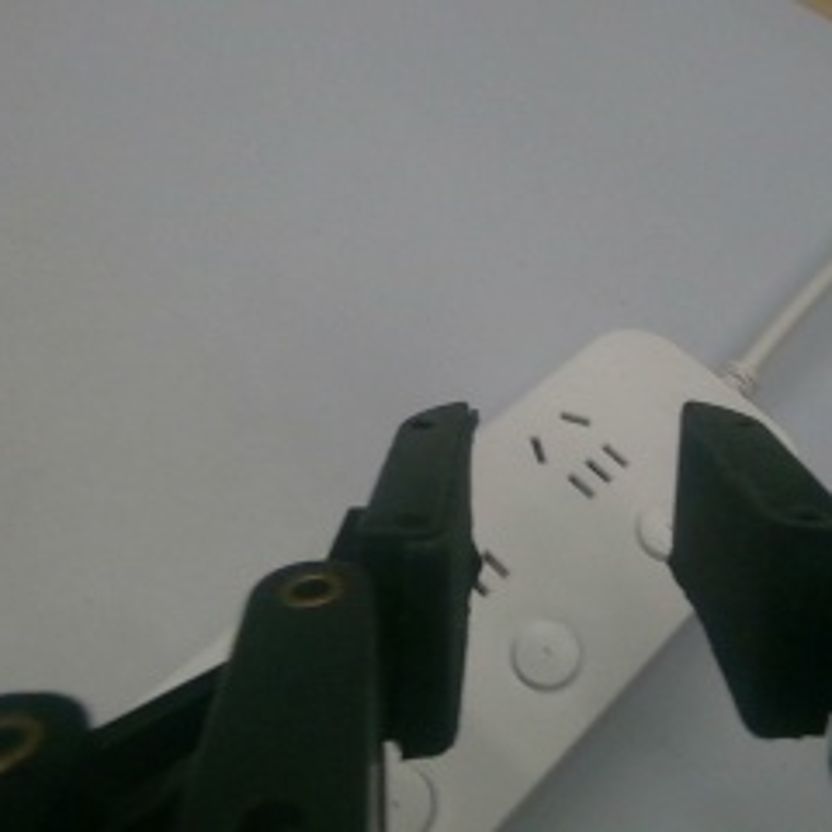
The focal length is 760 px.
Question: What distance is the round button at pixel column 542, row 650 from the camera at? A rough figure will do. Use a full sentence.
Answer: From the viewpoint of this photo, the round button at pixel column 542, row 650 is 0.16m away.

